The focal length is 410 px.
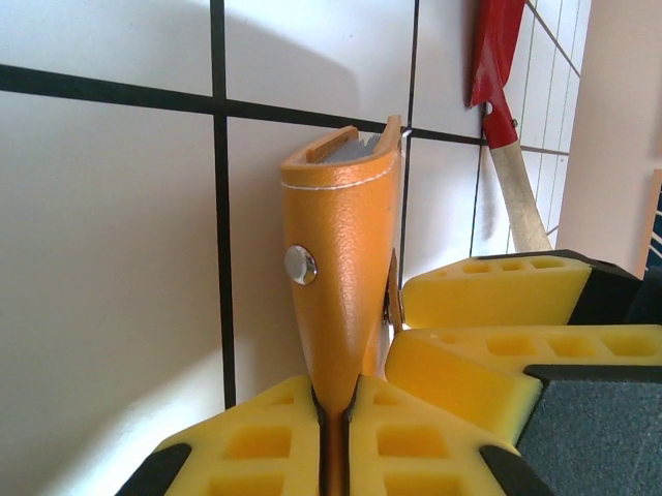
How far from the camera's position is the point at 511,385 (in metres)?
0.082

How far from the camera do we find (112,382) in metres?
0.085

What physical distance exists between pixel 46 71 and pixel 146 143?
0.020 metres

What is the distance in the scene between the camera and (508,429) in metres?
0.083

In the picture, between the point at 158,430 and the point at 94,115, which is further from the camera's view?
the point at 158,430

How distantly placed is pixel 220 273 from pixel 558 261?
0.114 metres

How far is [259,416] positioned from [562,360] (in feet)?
0.207

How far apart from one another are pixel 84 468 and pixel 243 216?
0.213 feet

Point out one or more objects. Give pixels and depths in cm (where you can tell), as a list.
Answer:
- red spatula (502, 103): 23.6 cm
- white tiles (103, 206): 7.9 cm
- credit cards (339, 149)
- card holder (340, 248): 6.5 cm

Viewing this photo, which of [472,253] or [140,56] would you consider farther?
[472,253]

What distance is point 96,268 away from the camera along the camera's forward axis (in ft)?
0.259

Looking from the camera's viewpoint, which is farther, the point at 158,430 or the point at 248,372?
the point at 248,372

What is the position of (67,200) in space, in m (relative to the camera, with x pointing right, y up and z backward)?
(-0.047, 0.009, -0.073)

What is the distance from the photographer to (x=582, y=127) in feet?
1.920

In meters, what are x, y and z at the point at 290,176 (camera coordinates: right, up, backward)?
(-0.006, 0.011, -0.063)

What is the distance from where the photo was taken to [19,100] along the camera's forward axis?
0.065 m

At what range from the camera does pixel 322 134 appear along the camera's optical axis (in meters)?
0.128

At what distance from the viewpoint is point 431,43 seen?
0.179m
